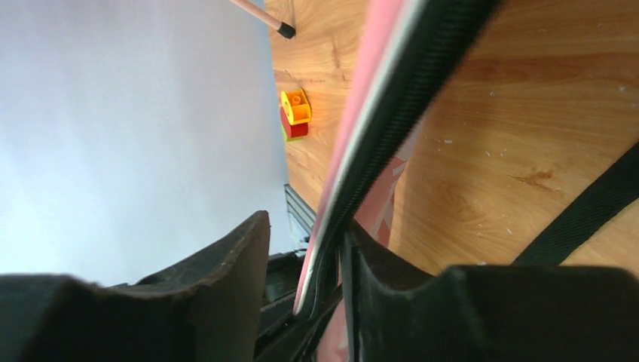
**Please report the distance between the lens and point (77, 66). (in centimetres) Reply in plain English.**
The camera is 58.8 centimetres from point (77, 66).

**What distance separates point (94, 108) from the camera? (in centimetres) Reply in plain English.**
61.7 centimetres, roughly.

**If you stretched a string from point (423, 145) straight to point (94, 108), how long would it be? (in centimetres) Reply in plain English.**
About 62.8 centimetres, straight-line.

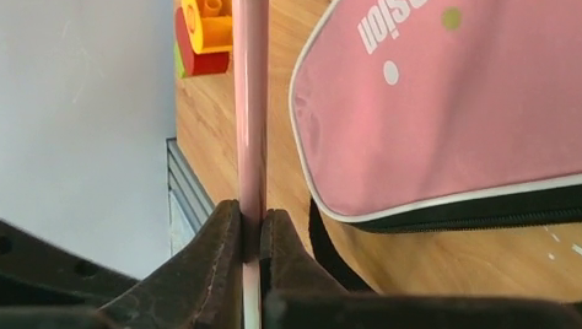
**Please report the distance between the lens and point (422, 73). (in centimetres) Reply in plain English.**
The camera is 20.5 centimetres from point (422, 73).

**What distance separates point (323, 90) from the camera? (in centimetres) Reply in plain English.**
27.8 centimetres, roughly.

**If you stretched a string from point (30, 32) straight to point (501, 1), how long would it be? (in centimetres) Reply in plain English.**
About 53.4 centimetres, straight-line.

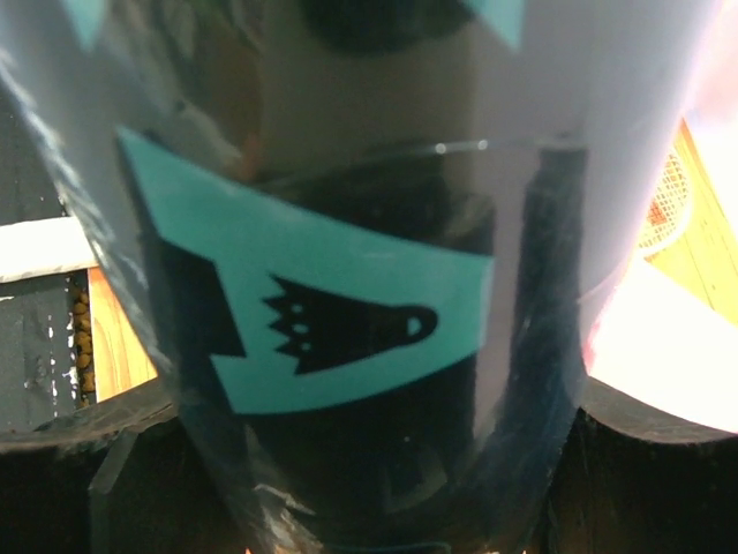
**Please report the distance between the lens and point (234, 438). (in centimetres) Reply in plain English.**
The camera is 6.6 centimetres from point (234, 438).

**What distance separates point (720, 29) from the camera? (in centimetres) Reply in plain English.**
61.4 centimetres, roughly.

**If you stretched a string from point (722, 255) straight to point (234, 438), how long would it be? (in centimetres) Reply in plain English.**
About 67.3 centimetres, straight-line.

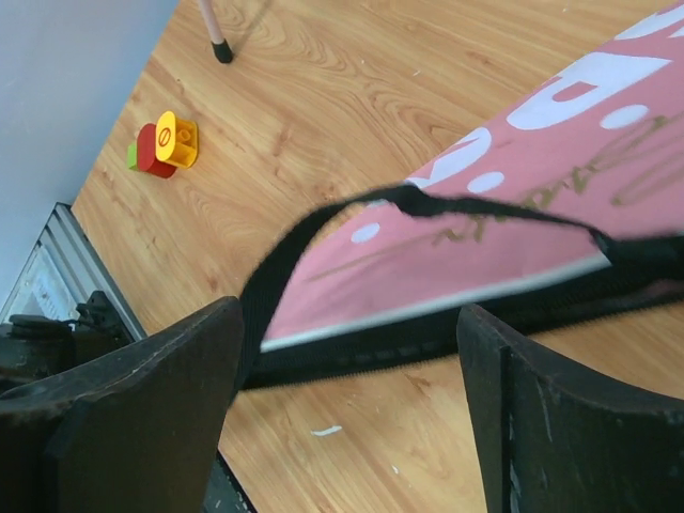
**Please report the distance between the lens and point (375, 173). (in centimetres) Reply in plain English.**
The camera is 41.2 centimetres from point (375, 173).

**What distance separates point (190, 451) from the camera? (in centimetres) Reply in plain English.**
10.9 centimetres, roughly.

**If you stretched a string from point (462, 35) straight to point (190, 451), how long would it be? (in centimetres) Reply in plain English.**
About 38.7 centimetres, straight-line.

